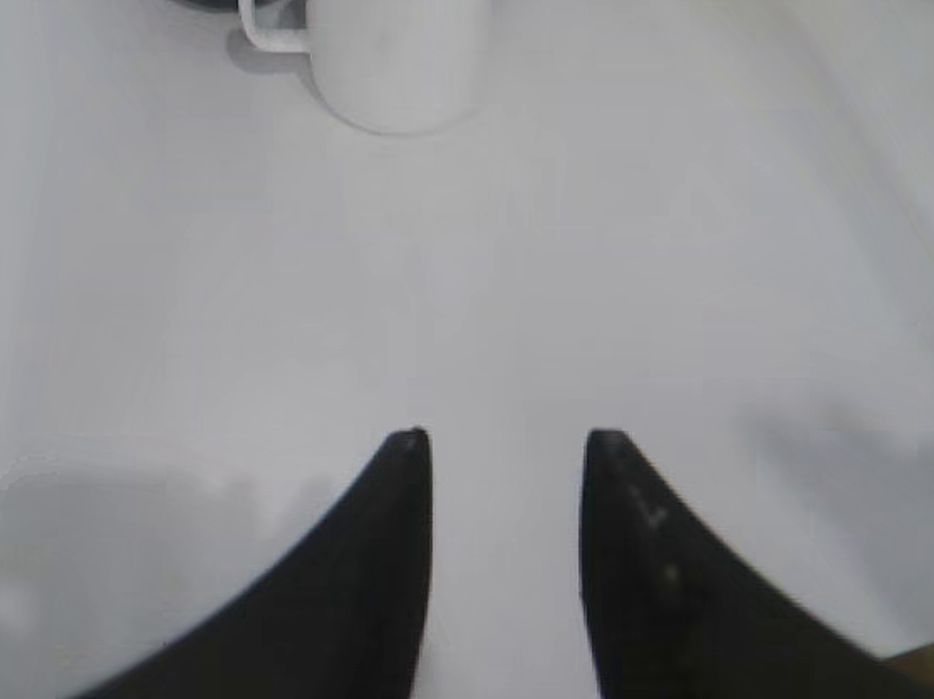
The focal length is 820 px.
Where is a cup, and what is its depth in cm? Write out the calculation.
Pixel: (396, 10)
Endpoints: (240, 15), (488, 15)
Span in pixels = 488 - 240 = 248 px
Real span ~ 11.7 cm
Distance = focal length * real span / span in pixels = 820 * 11.7 / 248 = 38.7 cm
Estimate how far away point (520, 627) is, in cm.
29.1
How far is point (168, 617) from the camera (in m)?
0.283
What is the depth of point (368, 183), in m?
0.395
